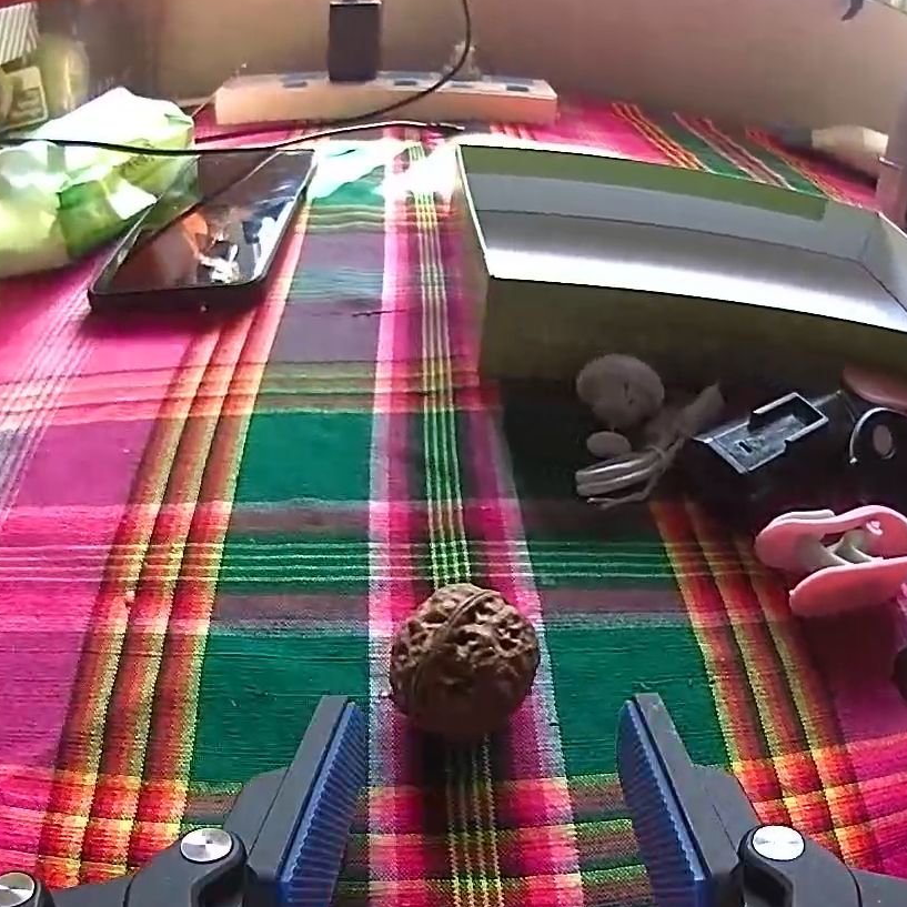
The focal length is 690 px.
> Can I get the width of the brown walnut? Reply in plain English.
Probably around 2.8 cm.
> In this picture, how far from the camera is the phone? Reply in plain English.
About 26.4 cm from the camera.
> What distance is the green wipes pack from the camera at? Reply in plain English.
It's 22.3 cm away.
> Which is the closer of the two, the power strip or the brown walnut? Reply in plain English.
The nearer one is the brown walnut.
